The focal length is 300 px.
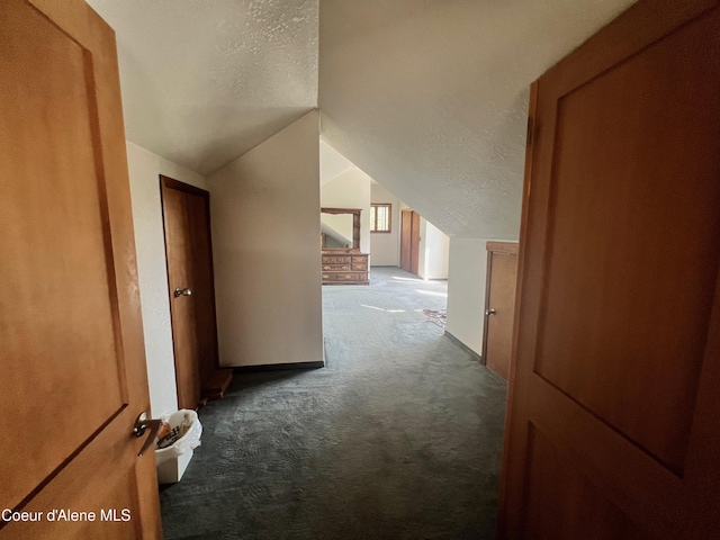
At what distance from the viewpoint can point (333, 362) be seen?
310 cm

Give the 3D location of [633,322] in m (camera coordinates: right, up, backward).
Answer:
(0.63, -0.12, -0.68)

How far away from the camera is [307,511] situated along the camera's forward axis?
145 cm

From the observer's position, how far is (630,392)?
2.27 ft

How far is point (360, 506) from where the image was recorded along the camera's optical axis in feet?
4.85

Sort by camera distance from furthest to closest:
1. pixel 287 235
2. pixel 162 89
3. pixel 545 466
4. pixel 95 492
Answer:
pixel 287 235 → pixel 162 89 → pixel 545 466 → pixel 95 492

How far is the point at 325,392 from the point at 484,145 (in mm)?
2188

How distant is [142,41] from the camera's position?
3.08 ft

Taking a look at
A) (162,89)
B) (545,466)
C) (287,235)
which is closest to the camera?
(545,466)

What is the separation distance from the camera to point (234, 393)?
2.53 m

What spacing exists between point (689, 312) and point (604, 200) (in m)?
0.31

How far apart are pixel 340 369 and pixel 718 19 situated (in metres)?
2.94

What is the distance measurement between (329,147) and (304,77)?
10.9 ft

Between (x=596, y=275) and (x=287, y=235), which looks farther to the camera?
(x=287, y=235)

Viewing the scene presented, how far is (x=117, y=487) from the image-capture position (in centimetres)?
76

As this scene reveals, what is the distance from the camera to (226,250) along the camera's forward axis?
2719 millimetres

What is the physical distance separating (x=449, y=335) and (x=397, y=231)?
705cm

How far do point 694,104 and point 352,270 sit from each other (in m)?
6.86

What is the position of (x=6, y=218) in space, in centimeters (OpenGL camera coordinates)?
(-59, 9, -49)

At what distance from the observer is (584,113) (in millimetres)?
806

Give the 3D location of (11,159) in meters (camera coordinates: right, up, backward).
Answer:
(-0.59, 0.19, -0.50)

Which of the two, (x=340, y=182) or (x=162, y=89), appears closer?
(x=162, y=89)

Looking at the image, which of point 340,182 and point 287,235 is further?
point 340,182
